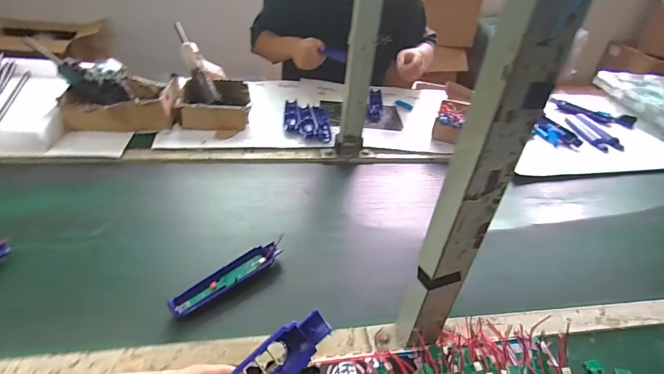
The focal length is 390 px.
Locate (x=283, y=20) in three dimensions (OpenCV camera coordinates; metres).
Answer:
(-0.149, -0.509, 1.190)

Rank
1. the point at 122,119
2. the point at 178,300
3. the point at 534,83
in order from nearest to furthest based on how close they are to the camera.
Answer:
1. the point at 534,83
2. the point at 178,300
3. the point at 122,119

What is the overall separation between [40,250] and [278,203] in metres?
0.360

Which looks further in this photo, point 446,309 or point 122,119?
point 122,119

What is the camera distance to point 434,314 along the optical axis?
459 millimetres

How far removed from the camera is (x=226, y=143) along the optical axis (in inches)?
33.50

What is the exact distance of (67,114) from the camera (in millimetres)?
817

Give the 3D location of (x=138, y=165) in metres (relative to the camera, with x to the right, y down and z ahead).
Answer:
(-0.379, -0.042, 0.763)

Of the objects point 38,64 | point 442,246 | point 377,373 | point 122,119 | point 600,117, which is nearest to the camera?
point 442,246

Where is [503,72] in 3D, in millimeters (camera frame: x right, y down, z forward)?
(127, -85, 288)

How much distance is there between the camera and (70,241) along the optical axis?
1.954 feet

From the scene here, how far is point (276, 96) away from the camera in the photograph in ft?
3.481

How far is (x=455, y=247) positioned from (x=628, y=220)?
18.91 inches

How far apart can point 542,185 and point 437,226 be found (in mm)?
609

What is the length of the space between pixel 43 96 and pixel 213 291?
750 millimetres

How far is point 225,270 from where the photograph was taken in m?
0.558

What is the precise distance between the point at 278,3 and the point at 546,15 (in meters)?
1.062

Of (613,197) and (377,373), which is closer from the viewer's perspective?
(377,373)

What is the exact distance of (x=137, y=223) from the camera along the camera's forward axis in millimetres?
649

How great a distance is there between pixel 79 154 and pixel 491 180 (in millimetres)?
773

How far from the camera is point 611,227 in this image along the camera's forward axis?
0.677 metres

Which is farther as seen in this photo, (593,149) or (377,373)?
(593,149)

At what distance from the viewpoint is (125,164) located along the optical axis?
0.763 m
